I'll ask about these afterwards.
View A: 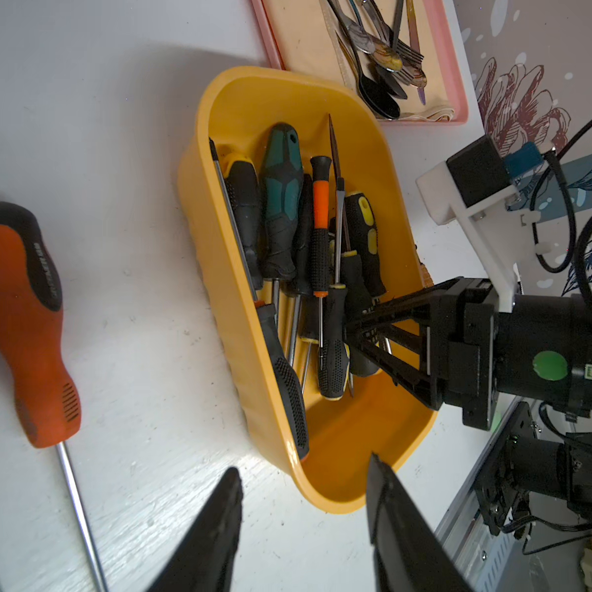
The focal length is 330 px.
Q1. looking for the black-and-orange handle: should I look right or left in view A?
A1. left

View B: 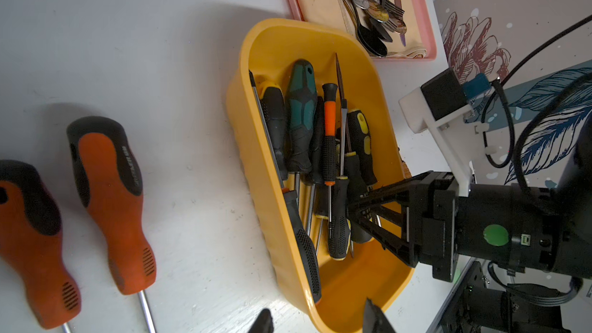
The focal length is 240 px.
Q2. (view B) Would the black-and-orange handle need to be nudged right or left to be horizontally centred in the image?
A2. right

